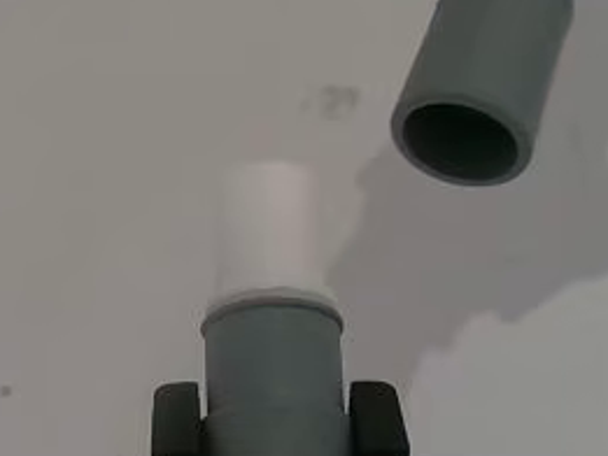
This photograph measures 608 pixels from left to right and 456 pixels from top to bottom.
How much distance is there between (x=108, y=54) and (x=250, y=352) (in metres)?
0.35

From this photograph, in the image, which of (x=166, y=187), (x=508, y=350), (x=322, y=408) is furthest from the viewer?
(x=166, y=187)

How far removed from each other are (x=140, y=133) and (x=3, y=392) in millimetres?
141

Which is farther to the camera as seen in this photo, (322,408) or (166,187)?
(166,187)

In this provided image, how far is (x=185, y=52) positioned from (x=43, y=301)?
0.495ft

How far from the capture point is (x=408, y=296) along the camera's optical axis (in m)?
0.35

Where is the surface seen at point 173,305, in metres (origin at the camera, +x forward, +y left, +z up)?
(0.379, 0.055, -0.033)

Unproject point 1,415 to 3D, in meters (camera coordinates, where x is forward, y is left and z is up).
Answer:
(0.369, 0.126, -0.078)

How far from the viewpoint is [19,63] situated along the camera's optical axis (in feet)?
1.63

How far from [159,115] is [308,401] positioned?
30.9cm

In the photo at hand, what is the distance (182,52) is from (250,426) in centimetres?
34.2

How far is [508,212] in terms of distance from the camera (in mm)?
364

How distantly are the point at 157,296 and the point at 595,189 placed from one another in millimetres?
180

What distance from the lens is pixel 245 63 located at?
0.45m

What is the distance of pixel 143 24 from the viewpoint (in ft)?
1.61

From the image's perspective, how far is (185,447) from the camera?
154mm

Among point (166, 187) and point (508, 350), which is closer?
point (508, 350)

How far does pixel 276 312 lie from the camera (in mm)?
165

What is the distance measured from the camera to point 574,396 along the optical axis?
0.32m

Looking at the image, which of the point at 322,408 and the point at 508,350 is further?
the point at 508,350

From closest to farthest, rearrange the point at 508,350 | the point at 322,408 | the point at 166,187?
the point at 322,408 < the point at 508,350 < the point at 166,187

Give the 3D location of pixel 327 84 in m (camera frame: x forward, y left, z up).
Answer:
(0.430, -0.010, 0.065)

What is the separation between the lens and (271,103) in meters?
0.43
